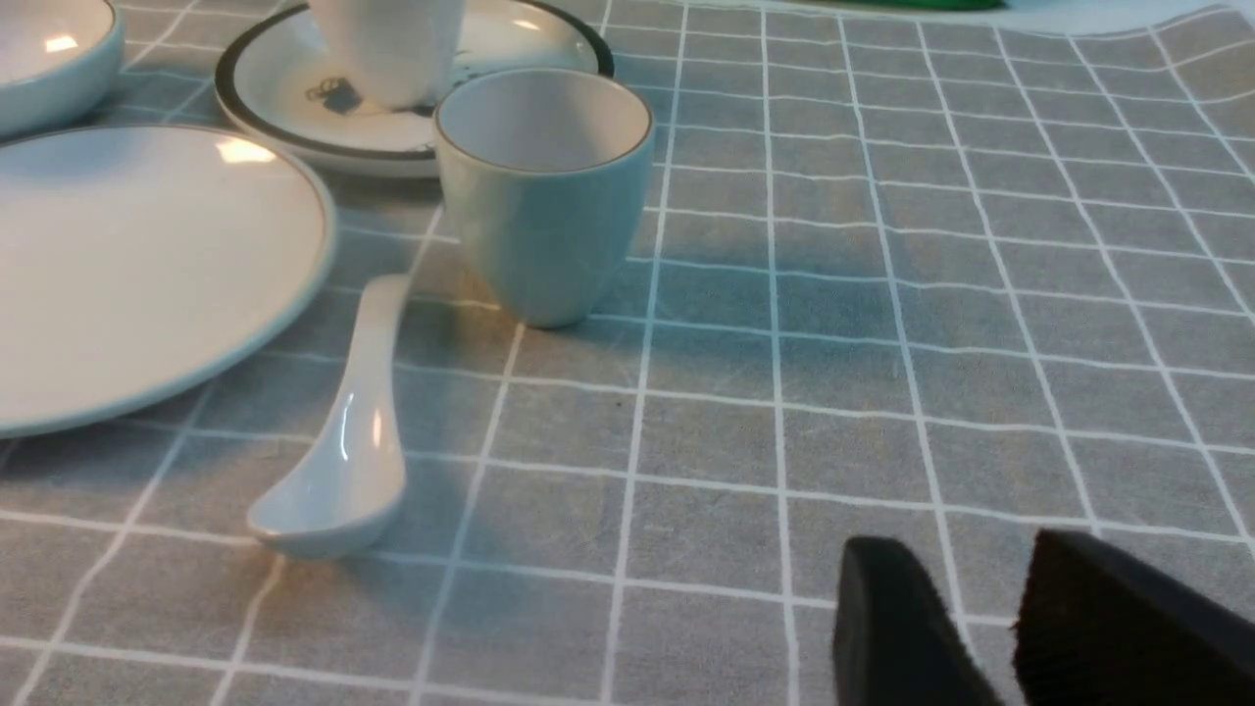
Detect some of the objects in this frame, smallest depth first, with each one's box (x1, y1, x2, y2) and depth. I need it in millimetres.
1. white ceramic spoon: [247, 275, 410, 559], 267 mm
2. white ceramic cup: [434, 69, 654, 328], 275 mm
3. white plate: [0, 126, 336, 438], 339 mm
4. white ceramic cup: [308, 0, 465, 110], 411 mm
5. white plate: [216, 0, 614, 177], 443 mm
6. white bowl: [0, 0, 124, 140], 446 mm

